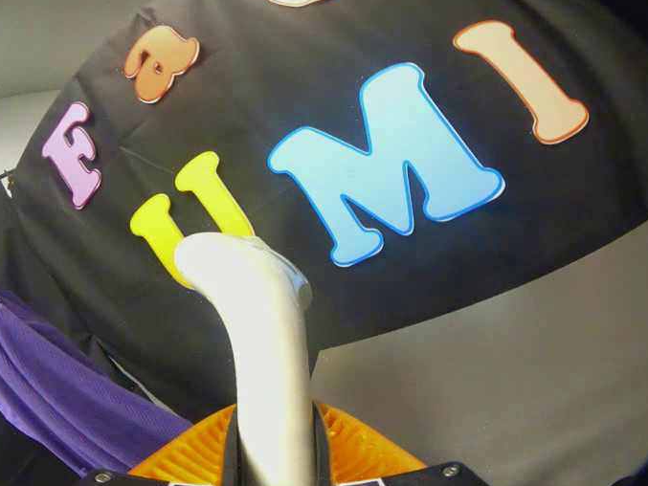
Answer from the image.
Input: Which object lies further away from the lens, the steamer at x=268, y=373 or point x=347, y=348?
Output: Point x=347, y=348
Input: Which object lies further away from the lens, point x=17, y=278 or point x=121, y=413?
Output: Point x=17, y=278
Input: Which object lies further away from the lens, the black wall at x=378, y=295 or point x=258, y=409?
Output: The black wall at x=378, y=295
